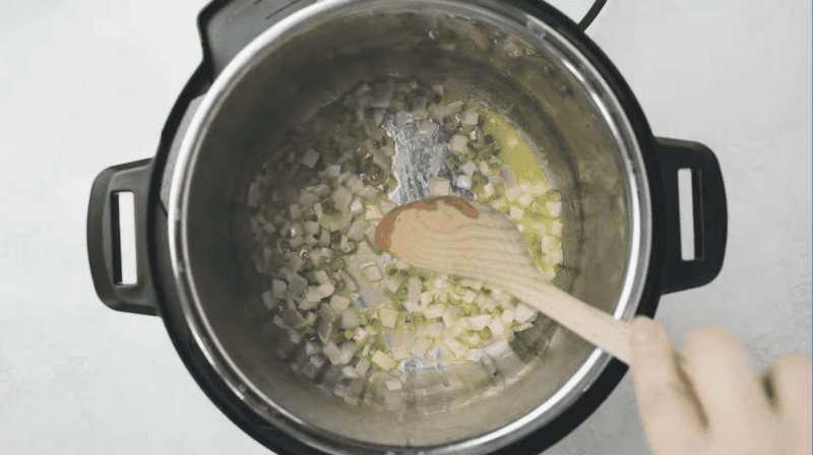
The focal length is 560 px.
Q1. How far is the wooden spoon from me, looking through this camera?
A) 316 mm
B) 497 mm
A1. A

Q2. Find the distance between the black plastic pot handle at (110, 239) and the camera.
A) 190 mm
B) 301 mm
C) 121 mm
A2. B

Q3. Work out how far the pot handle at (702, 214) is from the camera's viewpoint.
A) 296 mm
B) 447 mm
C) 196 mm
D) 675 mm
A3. A

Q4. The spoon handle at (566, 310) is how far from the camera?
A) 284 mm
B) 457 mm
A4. A

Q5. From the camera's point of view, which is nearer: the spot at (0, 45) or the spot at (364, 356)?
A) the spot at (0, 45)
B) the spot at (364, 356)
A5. B

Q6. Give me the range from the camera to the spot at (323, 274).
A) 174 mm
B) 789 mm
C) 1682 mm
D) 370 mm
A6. D

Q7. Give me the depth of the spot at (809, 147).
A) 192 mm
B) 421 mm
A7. B

